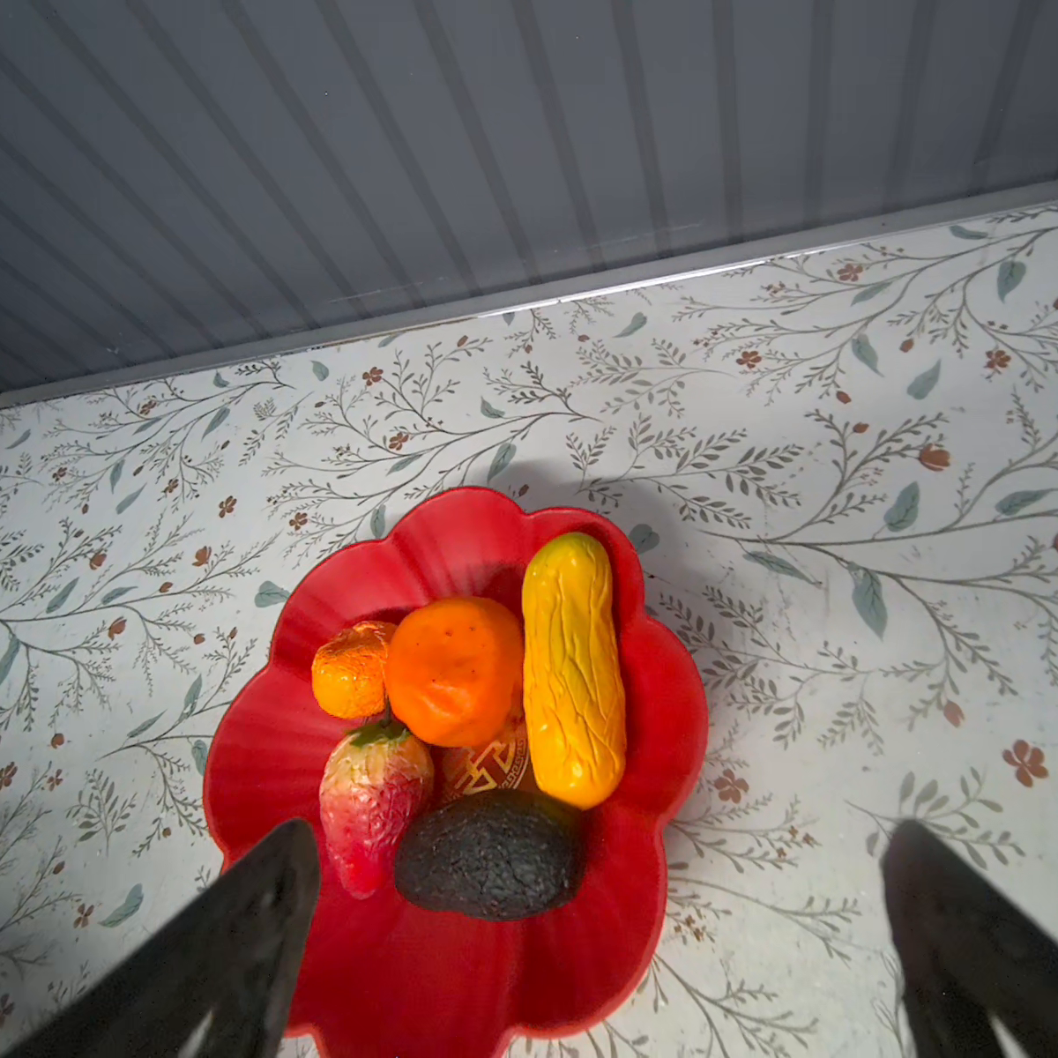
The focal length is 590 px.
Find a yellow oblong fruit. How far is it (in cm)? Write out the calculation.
Location: (571, 670)
Endpoints: (524, 675), (619, 667)
Size in pixels = sqrt((619 - 524)^2 + (675 - 667)^2) = 95 px
Real size: about 4.6 cm
Depth = focal length * real size / size in pixels = 590 * 4.6 / 95 = 28.6 cm
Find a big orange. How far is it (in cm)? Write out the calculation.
Location: (453, 659)
Endpoints: (386, 672), (521, 672)
Size in pixels = 521 - 386 = 135 px
Real size: about 6.4 cm
Depth = focal length * real size / size in pixels = 590 * 6.4 / 135 = 28.0 cm
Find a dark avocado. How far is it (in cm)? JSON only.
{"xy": [495, 853], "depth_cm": 25.2}
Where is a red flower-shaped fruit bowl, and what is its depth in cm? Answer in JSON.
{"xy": [418, 982], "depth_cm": 26.3}
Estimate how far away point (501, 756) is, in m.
0.303
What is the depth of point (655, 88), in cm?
38.2
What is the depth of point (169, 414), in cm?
53.2
